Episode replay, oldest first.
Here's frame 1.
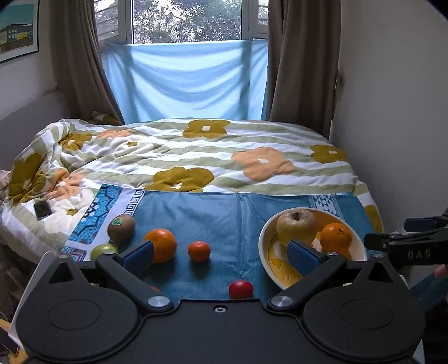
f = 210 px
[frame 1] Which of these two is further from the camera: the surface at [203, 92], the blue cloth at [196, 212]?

the surface at [203, 92]

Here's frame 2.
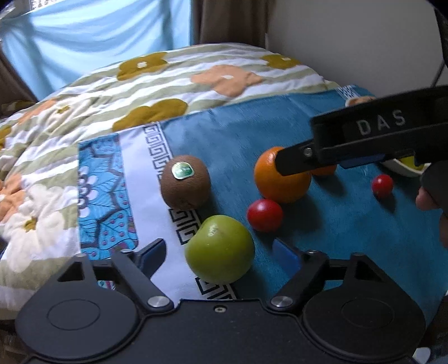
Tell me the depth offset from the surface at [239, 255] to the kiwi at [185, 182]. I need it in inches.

~2.7 inches

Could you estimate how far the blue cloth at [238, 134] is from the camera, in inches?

~11.0 inches

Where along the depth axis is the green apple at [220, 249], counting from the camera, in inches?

~4.5 inches

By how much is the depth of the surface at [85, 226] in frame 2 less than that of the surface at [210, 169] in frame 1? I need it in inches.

27.9 inches

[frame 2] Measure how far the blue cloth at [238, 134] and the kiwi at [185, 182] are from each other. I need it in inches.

~5.1 inches

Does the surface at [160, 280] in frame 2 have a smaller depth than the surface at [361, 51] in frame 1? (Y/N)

Y

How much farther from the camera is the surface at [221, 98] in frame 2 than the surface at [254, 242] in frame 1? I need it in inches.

12.2 inches

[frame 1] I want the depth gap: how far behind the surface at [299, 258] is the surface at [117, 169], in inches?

~32.2 inches

